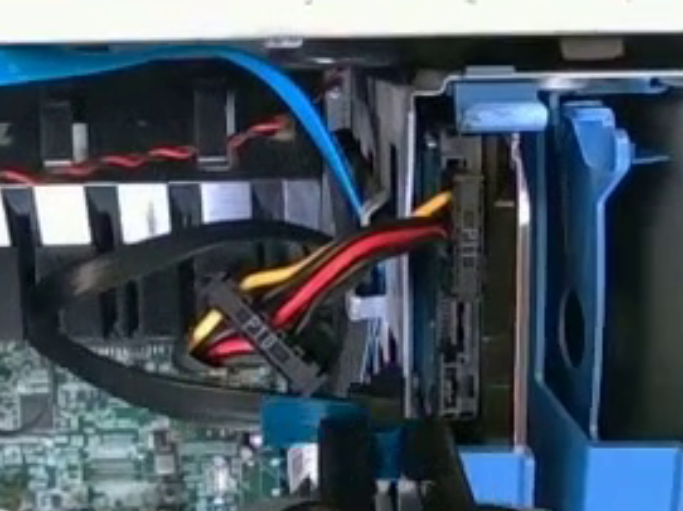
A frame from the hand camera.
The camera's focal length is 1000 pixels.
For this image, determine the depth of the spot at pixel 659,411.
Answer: 24.5 centimeters.
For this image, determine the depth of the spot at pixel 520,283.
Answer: 20.4 centimeters.
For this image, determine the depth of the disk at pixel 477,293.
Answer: 20.0 centimeters.
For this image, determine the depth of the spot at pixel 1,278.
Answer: 25.2 centimeters.
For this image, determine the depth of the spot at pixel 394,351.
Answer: 24.7 centimeters.
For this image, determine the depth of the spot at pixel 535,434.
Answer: 23.9 centimeters.
